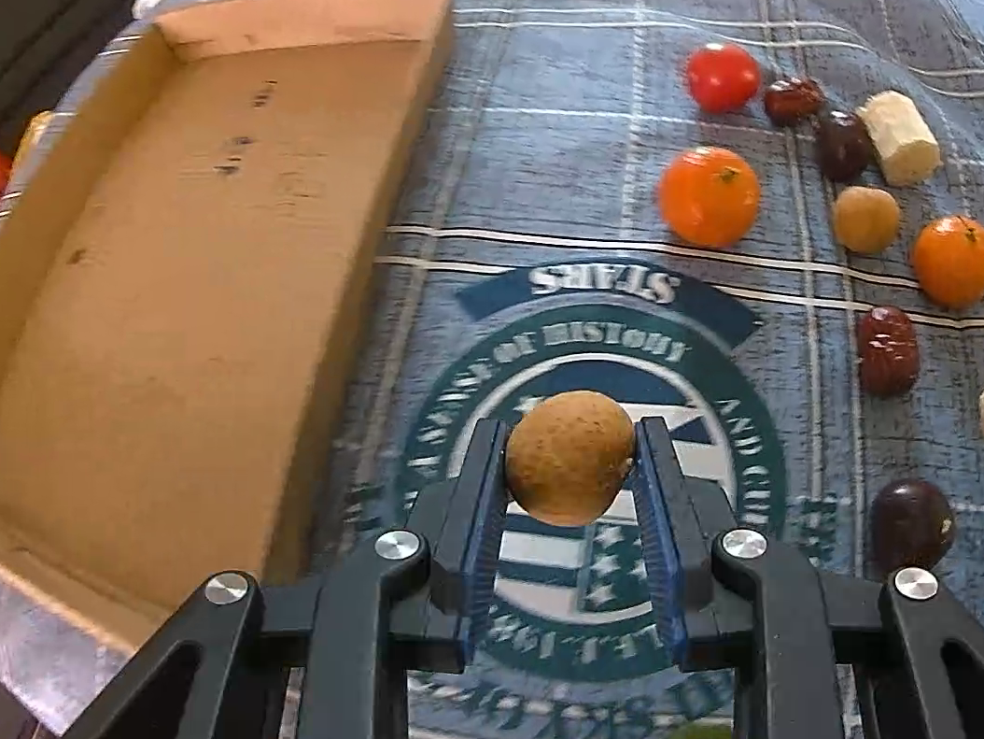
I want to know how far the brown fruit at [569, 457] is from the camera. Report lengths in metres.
0.107 metres
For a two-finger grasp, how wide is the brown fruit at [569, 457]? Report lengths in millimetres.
25 millimetres
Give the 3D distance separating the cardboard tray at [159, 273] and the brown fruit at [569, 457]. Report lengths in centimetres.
20.3 centimetres
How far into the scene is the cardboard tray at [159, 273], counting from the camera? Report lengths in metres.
0.202 metres
